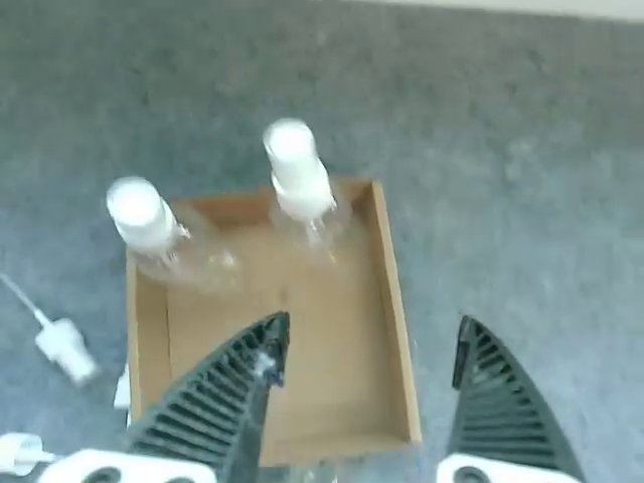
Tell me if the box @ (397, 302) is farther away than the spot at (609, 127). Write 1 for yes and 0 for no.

0

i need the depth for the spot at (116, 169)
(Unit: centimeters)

~32.7 centimeters

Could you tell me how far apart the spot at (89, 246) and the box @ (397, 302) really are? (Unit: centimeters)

~21.6 centimeters

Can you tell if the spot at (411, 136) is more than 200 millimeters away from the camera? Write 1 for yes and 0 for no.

1

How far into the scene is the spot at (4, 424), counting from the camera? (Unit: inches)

~11.5 inches

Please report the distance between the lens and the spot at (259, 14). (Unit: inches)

~13.8 inches

